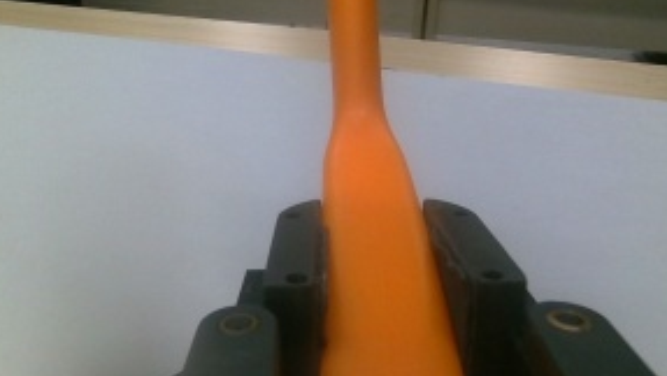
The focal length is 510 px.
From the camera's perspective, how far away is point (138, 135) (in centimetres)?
28.5

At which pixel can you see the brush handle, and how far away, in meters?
(382,284), 0.089 meters

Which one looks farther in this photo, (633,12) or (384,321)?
(633,12)

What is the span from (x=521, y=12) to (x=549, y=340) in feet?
4.690

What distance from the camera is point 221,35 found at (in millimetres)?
441

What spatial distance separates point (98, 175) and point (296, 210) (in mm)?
179

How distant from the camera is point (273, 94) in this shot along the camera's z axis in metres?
0.320

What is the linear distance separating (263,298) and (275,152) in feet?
0.650

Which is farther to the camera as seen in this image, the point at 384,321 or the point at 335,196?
the point at 335,196

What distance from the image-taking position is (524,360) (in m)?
0.072

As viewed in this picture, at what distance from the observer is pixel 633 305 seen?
19.0cm

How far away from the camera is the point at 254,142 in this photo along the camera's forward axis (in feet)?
0.914

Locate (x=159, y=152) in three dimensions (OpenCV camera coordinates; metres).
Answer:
(-0.094, -0.019, 0.273)

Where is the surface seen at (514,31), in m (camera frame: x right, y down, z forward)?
(0.482, -0.416, 1.368)

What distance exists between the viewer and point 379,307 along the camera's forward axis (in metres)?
0.085

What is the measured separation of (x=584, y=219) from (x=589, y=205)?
0.011 m

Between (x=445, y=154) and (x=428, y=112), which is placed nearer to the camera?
(x=445, y=154)

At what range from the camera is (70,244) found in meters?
0.217
